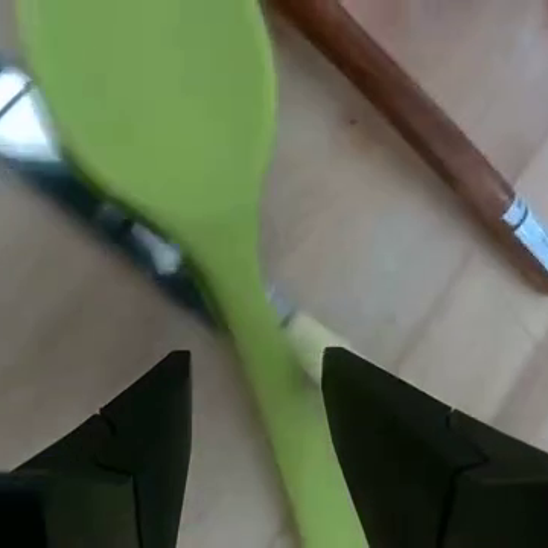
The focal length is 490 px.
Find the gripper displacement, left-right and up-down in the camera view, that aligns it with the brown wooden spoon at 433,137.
4.6 centimetres right, 4.6 centimetres up
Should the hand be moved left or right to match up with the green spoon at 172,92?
left
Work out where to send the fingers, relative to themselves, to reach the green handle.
0.2 centimetres right, 0.4 centimetres down, 0.1 centimetres forward
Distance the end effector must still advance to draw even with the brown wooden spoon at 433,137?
3.2 centimetres
